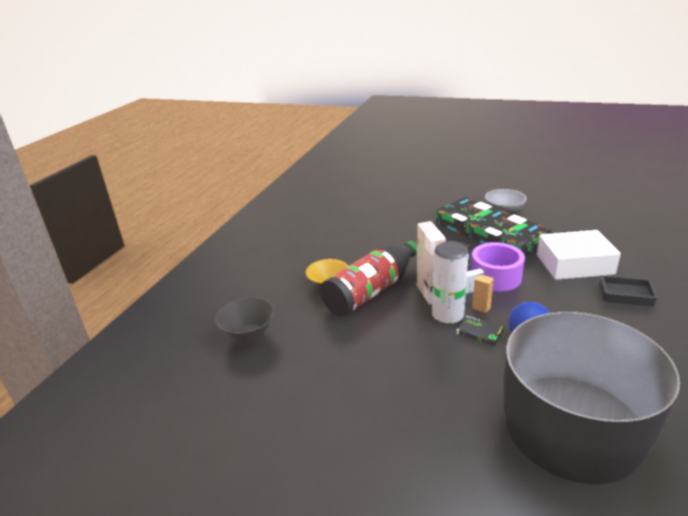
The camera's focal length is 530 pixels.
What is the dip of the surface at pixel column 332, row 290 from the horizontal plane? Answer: 89°
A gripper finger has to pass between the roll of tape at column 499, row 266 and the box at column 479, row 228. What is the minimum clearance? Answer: 33 mm
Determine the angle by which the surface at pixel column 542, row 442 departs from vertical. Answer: 5°
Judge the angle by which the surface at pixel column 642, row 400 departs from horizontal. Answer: 83°
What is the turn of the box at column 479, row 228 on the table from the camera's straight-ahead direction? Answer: 36°
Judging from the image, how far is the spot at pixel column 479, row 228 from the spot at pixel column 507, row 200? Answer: 203 mm
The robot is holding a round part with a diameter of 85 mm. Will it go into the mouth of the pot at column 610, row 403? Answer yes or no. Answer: yes
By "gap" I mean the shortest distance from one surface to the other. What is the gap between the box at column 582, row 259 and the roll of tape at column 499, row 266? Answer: 57 mm
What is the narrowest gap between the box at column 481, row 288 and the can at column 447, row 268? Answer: 21 mm
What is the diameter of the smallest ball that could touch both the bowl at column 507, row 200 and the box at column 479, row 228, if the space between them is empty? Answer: 18 mm
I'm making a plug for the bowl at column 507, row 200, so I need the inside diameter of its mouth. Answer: 84 mm
